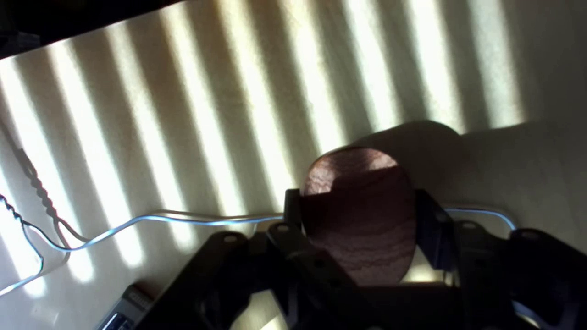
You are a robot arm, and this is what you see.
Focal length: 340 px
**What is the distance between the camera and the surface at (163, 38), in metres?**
Around 0.170 metres

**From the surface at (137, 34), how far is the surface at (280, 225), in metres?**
Around 0.124 metres

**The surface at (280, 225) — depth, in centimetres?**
Around 12.5 centimetres

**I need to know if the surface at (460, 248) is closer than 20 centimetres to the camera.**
Yes

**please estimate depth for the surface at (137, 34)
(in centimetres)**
Around 16.9 centimetres

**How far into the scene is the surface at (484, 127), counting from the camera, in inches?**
Around 6.8 inches

